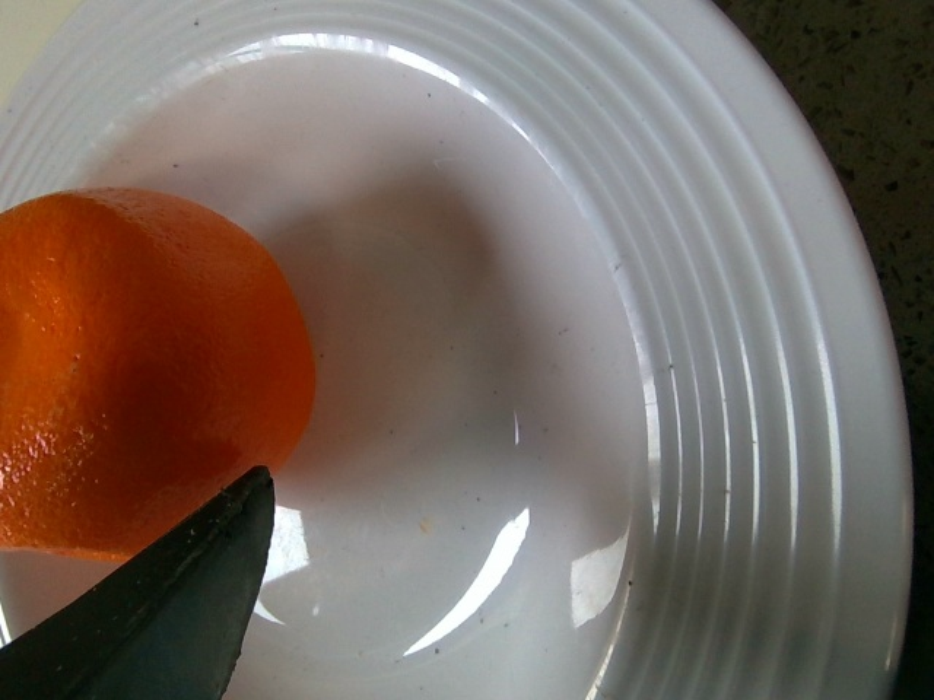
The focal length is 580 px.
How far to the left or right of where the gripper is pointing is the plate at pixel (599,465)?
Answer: Best guess: 1.5 centimeters to the right.
